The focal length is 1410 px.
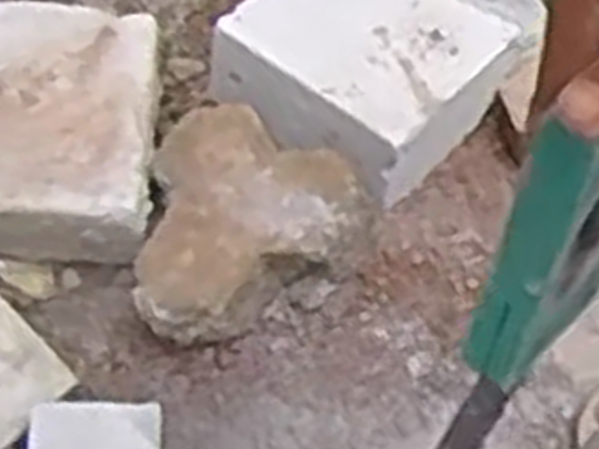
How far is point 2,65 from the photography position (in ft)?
3.946

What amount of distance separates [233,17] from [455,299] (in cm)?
31.3

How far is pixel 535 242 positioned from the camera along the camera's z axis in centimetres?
45.0

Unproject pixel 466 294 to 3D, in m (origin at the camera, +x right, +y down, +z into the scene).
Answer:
(0.139, 0.058, 1.167)

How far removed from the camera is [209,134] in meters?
1.207

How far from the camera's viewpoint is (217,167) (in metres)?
1.191

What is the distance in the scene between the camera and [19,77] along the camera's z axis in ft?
3.937

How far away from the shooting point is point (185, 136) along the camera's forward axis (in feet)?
3.976

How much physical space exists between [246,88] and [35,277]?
9.60 inches

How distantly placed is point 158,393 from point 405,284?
224mm

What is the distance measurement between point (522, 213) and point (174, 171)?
78.0 centimetres

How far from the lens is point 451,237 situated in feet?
3.919

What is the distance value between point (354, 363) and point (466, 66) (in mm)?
291

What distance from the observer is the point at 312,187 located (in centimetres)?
115.5

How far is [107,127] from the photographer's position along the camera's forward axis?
1188mm

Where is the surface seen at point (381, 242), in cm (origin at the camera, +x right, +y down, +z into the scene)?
(7.0, 1.5, 118.0)

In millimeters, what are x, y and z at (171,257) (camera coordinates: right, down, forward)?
(-105, 27, 1173)
